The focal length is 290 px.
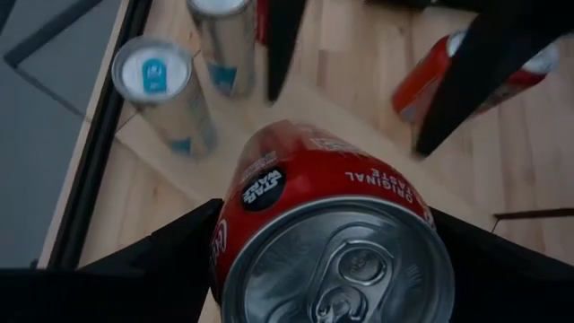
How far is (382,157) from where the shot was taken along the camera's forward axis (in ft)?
1.136

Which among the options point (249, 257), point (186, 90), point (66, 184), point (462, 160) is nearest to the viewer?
point (249, 257)

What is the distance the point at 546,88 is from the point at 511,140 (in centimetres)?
12.0

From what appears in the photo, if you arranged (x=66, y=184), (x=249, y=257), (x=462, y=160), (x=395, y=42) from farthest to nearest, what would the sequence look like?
(x=395, y=42)
(x=462, y=160)
(x=66, y=184)
(x=249, y=257)

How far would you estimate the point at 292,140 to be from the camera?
0.319 feet

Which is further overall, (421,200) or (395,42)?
(395,42)

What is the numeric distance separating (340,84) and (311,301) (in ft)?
1.223

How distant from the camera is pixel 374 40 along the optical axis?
0.434 m

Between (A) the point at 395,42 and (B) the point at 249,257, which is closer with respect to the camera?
(B) the point at 249,257

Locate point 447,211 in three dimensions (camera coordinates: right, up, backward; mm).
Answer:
(185, -55, -337)

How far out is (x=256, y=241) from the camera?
0.066 m

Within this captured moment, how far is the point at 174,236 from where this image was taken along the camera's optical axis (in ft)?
0.240

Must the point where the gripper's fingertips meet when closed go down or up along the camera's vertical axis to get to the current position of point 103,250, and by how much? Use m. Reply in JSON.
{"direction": "down", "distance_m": 0.077}

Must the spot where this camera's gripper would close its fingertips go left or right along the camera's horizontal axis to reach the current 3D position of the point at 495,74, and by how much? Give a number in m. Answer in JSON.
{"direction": "right", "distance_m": 0.072}

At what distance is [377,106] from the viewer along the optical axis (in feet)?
1.328

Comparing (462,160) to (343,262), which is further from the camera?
(462,160)

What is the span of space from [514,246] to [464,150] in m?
0.386

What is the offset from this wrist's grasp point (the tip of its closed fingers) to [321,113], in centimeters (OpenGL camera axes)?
(3.0, 8.1, -24.3)

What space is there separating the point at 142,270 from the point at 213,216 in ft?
0.115

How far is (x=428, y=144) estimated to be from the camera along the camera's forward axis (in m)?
0.130

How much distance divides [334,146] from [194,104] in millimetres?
166

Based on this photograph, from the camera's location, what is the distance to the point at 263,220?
2.63 inches

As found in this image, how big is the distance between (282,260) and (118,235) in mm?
326

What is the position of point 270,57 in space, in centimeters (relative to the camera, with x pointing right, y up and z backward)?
(-0.8, 4.8, -13.0)

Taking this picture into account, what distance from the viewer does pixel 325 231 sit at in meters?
0.068

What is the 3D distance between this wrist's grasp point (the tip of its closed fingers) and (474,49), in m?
0.097

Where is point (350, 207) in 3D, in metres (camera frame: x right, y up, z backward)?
(0.014, -0.010, -0.068)
